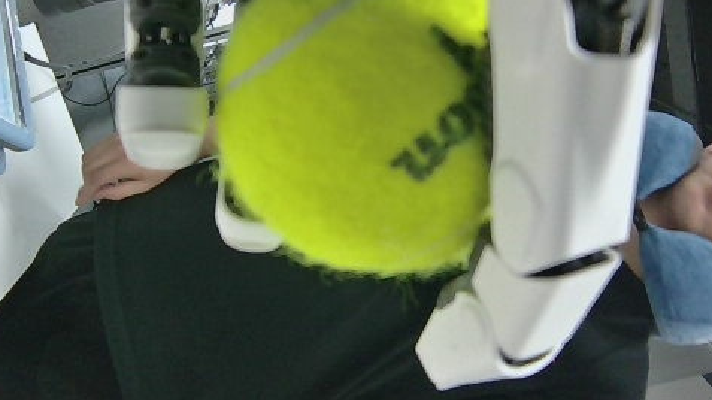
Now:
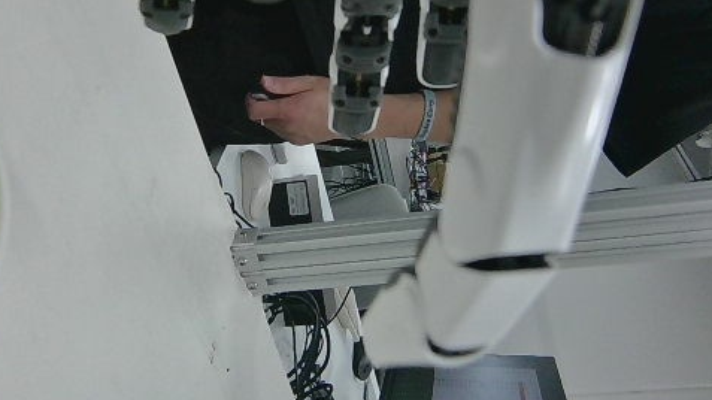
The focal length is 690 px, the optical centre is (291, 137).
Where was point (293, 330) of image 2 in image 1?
out of view
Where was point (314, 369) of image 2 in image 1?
out of view
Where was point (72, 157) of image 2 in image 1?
out of view
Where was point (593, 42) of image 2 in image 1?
on the gripper
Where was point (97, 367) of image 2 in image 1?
out of view
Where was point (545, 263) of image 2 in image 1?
on the gripper
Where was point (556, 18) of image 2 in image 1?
on the gripper
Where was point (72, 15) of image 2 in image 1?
out of view
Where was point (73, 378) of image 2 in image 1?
out of view
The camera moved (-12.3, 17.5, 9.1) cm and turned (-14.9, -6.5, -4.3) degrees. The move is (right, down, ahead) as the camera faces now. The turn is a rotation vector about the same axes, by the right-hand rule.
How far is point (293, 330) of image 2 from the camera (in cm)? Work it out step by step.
Same point in image 1: out of view, so can't triangulate
Depth ~ 95.0 cm
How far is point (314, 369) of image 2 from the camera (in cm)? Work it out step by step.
Same point in image 1: out of view, so can't triangulate
Depth ~ 94.9 cm
